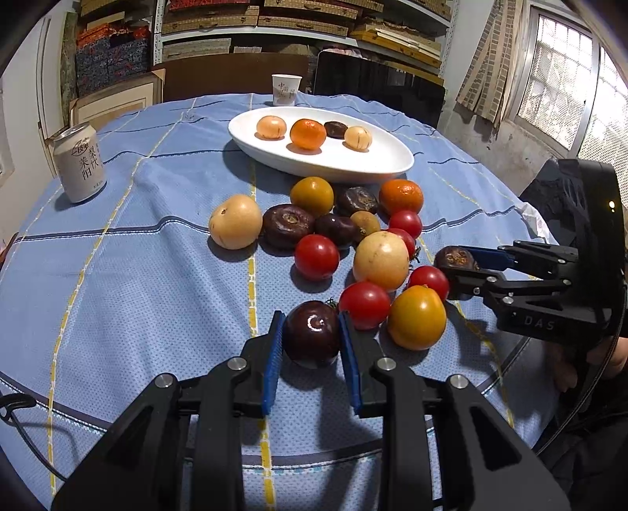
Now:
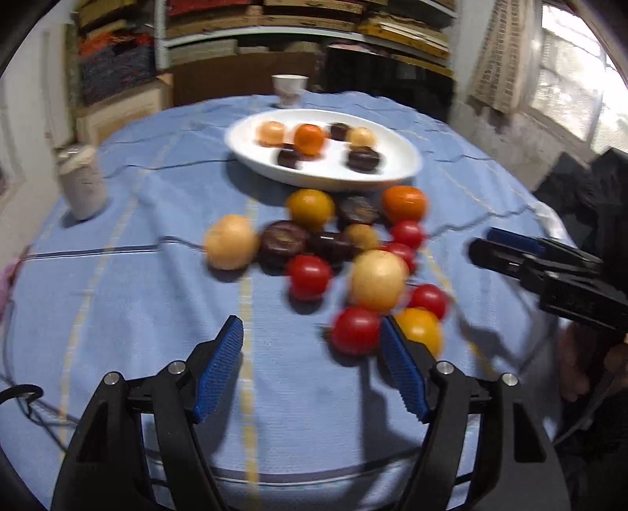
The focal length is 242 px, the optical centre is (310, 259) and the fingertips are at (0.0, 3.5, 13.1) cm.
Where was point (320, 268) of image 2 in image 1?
[329, 248]
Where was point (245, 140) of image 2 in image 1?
[246, 132]
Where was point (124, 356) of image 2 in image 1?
[120, 335]
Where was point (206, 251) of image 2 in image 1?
[210, 232]
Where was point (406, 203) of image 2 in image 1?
[403, 194]
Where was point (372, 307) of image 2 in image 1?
[381, 285]
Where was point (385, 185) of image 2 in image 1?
[383, 178]
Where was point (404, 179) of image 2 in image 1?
[400, 173]
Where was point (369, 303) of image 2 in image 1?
[377, 280]
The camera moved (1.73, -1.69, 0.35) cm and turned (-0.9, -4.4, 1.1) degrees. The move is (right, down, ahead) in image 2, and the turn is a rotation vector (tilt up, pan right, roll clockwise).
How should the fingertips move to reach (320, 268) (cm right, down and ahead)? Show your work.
Match in image 1: (329, 248)
Lens distortion: small
Without the rotation = (329, 248) rotated by (0.9, 4.4, -1.1) degrees = (348, 244)
Parallax in x = 348 − 320 = 28 px
Pixels from centre = 348 − 310 = 38 px
Depth = (focal length × move right − pixels from centre × move ahead) / parallax = (242 × 1.73 − 38 × 0.35) / 28 = (418.66 − 13.3) / 28 = 405.36 / 28 = 14.5 cm
Right of the camera = (x − centre x) × depth / focal length = (320 − 310) × 14.5 / 242 = 0.6 cm
Down from the camera = (y − centre y) × depth / focal length = (268 − 259) × 14.5 / 242 = 0.5 cm
Offset = (right, down, depth) − fingertips = (0.6, 0.5, 14.5) − (0.0, 3.5, 13.1) = (0.6, -3.0, 1.4) cm
Is that point where the fingertips would close? no
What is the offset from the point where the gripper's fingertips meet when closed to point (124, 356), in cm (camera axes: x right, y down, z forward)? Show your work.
Match in image 1: (120, 335)
Lens distortion: too large to triangulate
Depth ≈ 11.7 cm
Right of the camera ≈ -12.5 cm
Down from the camera ≈ 6.5 cm
Offset = (right, down, depth) − fingertips = (-12.5, 6.5, 11.7) − (0.0, 3.5, 13.1) = (-12.5, 3.0, -1.4) cm
Is that point where the fingertips would close? no
